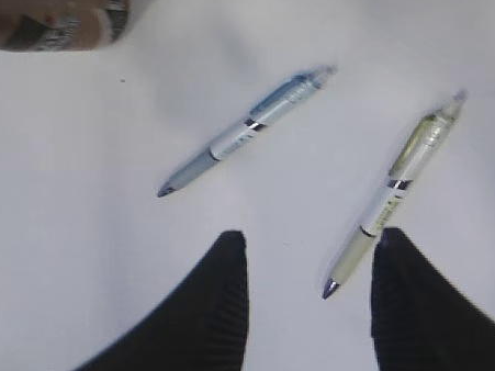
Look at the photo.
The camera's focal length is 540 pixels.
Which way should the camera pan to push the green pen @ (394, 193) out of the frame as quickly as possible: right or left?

Left

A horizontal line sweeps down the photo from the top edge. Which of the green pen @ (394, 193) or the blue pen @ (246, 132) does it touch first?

The blue pen

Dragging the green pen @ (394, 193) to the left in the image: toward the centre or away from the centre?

Toward the centre

